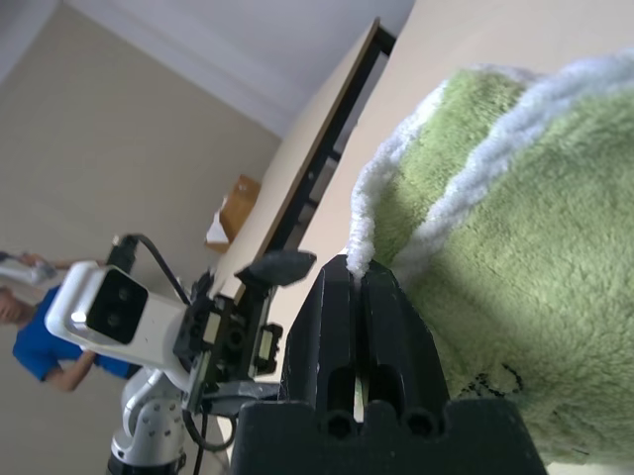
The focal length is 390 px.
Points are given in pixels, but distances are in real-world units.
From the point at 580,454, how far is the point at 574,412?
1.7 cm

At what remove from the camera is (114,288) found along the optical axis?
0.790 ft

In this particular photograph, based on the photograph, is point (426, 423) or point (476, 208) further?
point (476, 208)

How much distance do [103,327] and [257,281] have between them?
3.79 inches

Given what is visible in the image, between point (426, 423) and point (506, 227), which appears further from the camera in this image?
point (506, 227)

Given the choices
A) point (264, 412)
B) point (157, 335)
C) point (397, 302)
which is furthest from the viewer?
point (157, 335)

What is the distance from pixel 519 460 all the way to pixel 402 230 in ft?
0.26

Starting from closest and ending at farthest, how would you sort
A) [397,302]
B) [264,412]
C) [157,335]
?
[264,412] < [397,302] < [157,335]

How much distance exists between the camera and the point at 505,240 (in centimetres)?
11.4

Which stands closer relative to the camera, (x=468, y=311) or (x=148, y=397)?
(x=468, y=311)

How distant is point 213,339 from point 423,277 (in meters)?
0.17

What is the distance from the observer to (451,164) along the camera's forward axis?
12.0 centimetres

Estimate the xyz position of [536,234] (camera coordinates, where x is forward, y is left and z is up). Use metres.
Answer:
(0.112, -0.064, 0.001)

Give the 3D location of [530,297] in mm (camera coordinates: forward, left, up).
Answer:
(111, -62, -18)

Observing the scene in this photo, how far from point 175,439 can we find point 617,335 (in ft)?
1.06

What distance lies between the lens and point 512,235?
11.4 centimetres

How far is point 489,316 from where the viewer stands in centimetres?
11.5

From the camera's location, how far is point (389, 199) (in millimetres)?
132

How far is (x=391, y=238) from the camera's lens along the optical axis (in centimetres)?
12.8

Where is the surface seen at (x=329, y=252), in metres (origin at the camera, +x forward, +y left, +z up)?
(0.592, -0.024, -0.025)

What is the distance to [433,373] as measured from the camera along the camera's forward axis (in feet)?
0.26

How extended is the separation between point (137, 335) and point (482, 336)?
21.5 centimetres

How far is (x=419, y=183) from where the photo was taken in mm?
127
